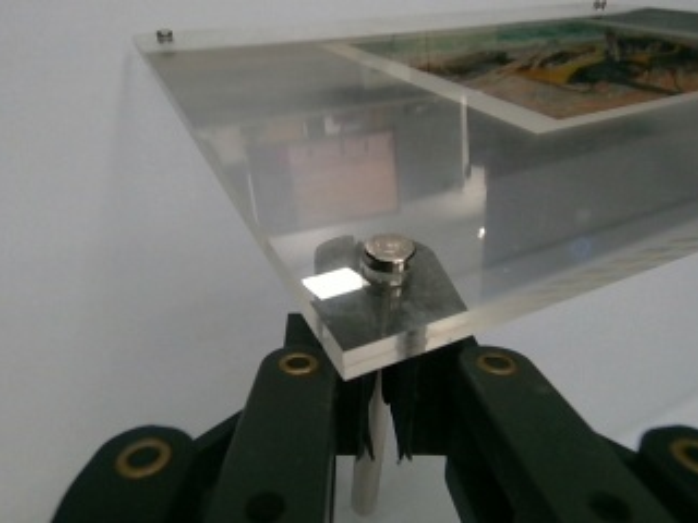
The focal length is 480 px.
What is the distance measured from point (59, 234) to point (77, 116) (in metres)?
0.070

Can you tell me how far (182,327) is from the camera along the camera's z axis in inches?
5.29

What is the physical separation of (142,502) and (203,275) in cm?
10.3

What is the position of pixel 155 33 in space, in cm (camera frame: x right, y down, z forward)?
(-10.4, -12.3, 24.8)

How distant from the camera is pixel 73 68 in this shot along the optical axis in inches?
8.47

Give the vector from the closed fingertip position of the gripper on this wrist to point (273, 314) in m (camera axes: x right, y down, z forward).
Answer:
(-0.026, 0.009, 0.028)

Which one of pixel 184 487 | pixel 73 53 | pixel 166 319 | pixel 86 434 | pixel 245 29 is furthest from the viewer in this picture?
pixel 245 29

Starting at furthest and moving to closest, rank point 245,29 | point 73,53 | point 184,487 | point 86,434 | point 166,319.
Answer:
point 245,29
point 73,53
point 166,319
point 86,434
point 184,487

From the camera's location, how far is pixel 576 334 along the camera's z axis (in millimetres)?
154

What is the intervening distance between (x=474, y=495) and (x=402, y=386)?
0.019m

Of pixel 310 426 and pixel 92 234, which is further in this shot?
pixel 92 234

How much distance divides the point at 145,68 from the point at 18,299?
0.139 meters

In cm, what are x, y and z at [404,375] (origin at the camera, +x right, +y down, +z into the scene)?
(0.9, 1.9, 8.0)

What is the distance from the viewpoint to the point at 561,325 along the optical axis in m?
0.155

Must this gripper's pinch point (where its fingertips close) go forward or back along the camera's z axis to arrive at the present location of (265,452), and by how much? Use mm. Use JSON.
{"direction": "back", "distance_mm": 57}

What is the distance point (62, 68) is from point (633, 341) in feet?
0.854

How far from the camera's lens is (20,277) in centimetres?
13.7

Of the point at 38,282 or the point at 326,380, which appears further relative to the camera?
the point at 38,282

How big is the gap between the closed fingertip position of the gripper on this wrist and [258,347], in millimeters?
39

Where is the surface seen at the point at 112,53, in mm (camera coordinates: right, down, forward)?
(-118, -104, 228)

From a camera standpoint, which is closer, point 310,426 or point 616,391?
point 310,426

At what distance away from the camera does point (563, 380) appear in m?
0.142

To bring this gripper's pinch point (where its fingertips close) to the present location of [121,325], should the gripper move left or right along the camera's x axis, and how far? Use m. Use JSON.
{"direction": "left", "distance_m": 0.068}

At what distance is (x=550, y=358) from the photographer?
146 millimetres

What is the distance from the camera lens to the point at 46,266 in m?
0.141

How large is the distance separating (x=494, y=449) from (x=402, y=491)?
4.8cm

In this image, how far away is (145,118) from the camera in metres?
0.197
